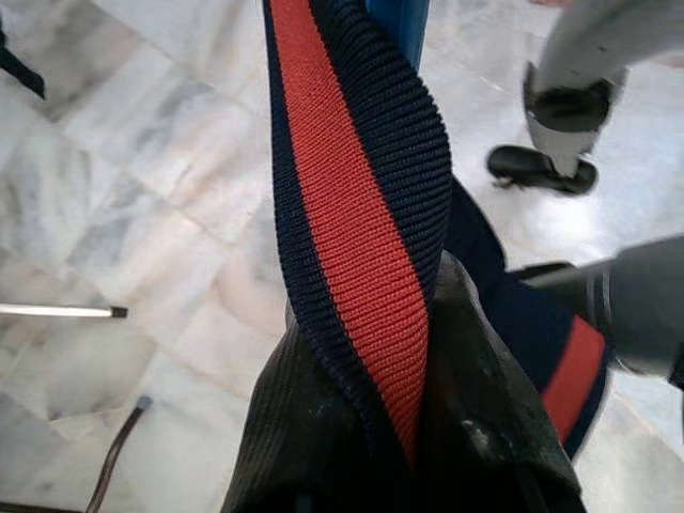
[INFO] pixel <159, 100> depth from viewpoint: 102.6 cm
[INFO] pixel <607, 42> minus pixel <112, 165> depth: -71.2 cm
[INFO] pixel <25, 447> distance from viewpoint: 101.7 cm
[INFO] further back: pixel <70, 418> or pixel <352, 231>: Pixel <70, 418>
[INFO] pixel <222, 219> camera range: 96.4 cm
